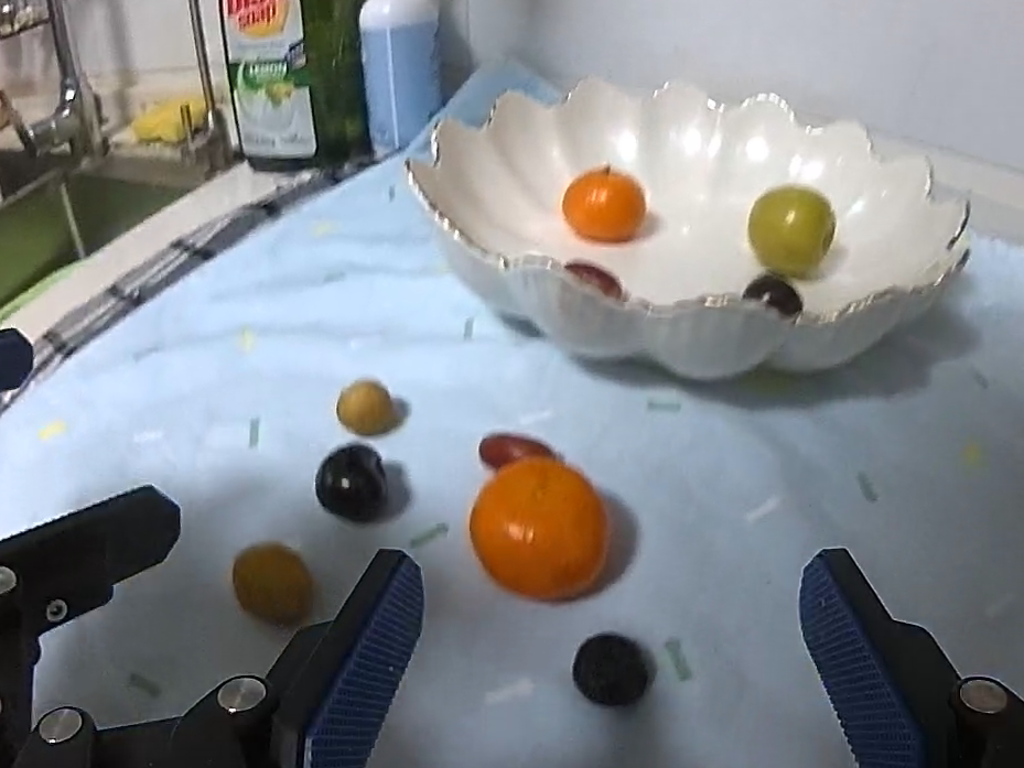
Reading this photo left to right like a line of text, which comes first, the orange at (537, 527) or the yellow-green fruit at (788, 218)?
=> the orange
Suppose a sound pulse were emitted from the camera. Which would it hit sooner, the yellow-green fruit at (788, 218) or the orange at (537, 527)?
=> the orange
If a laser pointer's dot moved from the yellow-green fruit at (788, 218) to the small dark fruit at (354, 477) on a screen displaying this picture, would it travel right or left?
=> left
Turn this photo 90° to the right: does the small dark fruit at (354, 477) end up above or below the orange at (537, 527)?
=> above
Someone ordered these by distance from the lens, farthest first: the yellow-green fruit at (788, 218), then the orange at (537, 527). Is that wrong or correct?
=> correct
